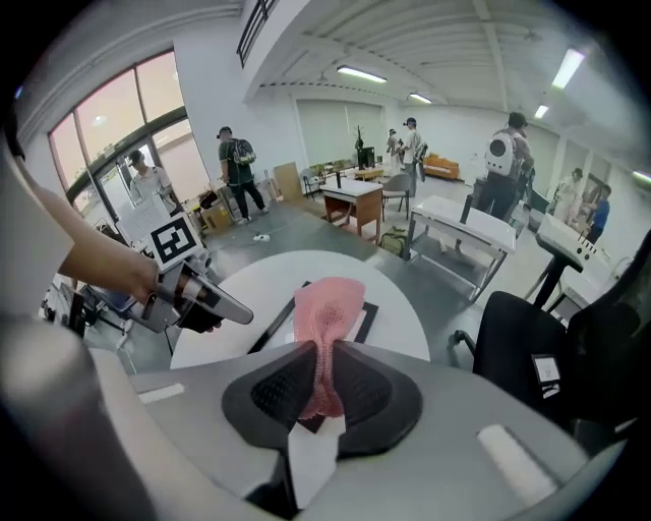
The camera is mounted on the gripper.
Q1. Camera-to-point column 373, row 180 range? I need it in m. Reply in plain English.
A1. It's about 3.92 meters away.

Q2. distance from camera to point column 434, row 274? I need it in m. Reply in plain English.
A2. Maybe 1.19 meters.

Q3. Point column 449, row 192 is it farther from camera than point column 465, row 299? (yes/no)
A3. yes

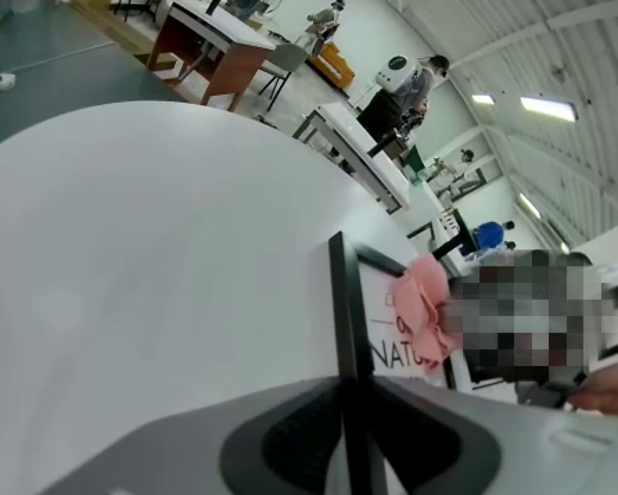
Q4. Camera-to-point column 452, row 307 range? I need it in m. Reply in plain English.
A4. It's about 0.16 meters away.

Q5. distance from camera to point column 215, row 383? I need it in m. Reply in plain English.
A5. Maybe 0.07 meters.

Q6. Point column 200, row 361 is it farther from camera than point column 248, row 247? (yes/no)
A6. no

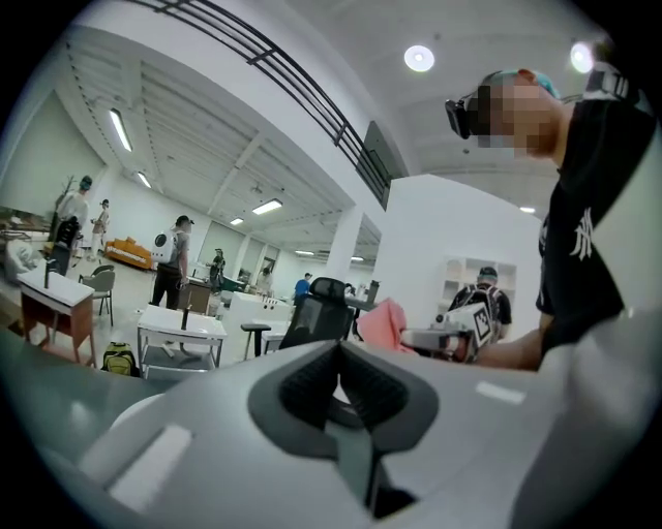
Q7. Camera-to-point column 396, row 186 range? I need it in m. Reply in plain English.
A7. It's about 3.03 meters away.

Q8. distance from camera to point column 342, row 175? I need it in m. Reply in plain English.
A8. Maybe 1.91 meters.

Q9. Point column 297, row 209 is it farther from camera than point column 284, row 124? (yes/no)
A9. yes

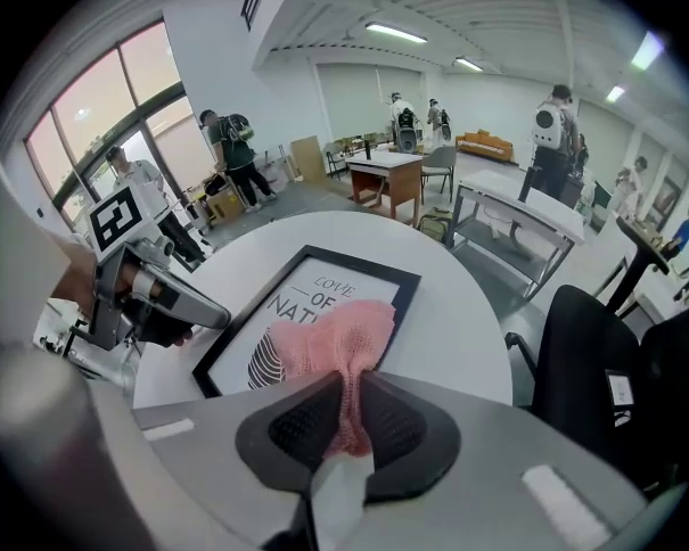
Q10. Camera-to-point column 401, row 187 range? I need it in m. Reply in plain English.
A10. It's about 1.36 meters away.

Q11. distance from camera to point column 367, row 210? I need it in m. Reply in plain English.
A11. Maybe 1.79 meters.

Q12. Point column 229, row 368 is it farther from camera than point column 324, row 137? (yes/no)
A12. no

